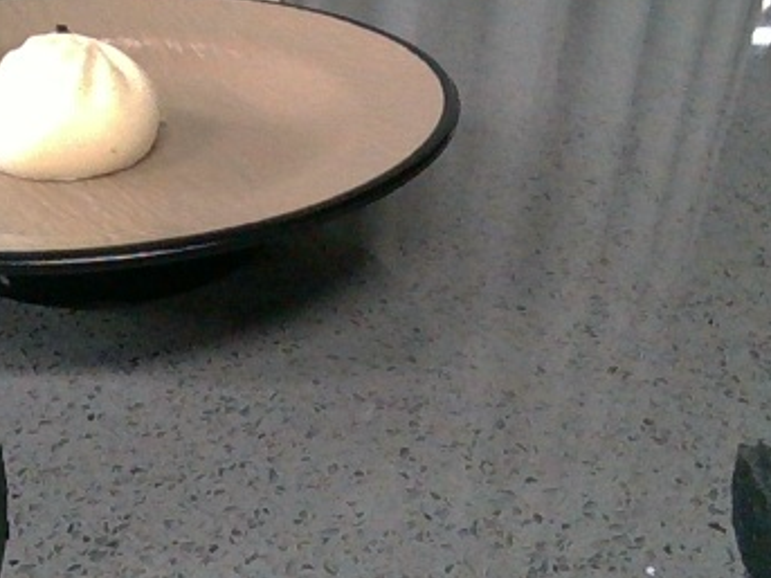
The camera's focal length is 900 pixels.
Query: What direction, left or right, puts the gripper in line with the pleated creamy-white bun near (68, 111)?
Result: left
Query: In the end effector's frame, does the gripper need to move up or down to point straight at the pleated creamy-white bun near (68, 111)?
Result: down
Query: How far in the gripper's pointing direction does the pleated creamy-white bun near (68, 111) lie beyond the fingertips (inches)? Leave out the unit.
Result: 7.0
